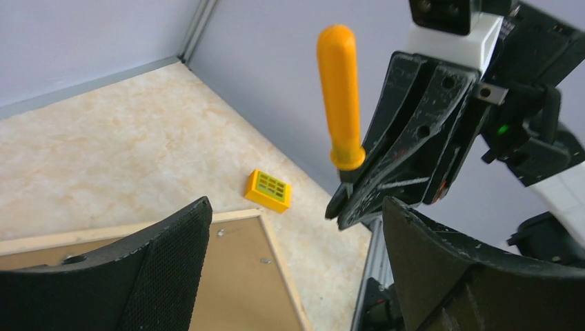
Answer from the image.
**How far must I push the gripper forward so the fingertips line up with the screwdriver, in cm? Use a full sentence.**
Moving straight along its axis, the tool tip reaches the level of the screwdriver after 2.8cm.

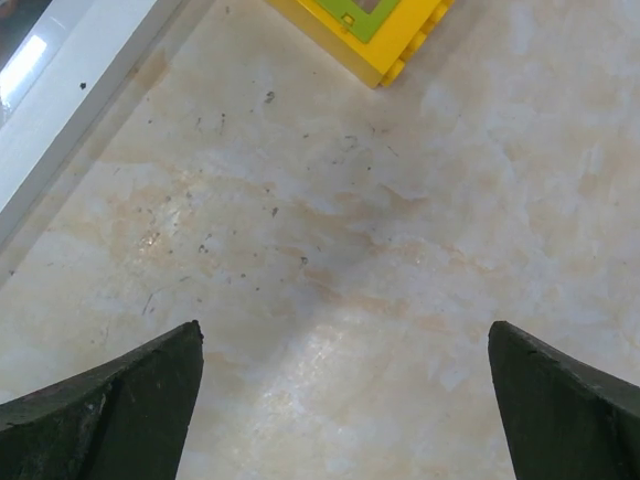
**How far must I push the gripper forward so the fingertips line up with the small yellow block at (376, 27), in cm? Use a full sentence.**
Moving straight along its axis, the tool tip reaches the level of the small yellow block at (376, 27) after 13.0cm.

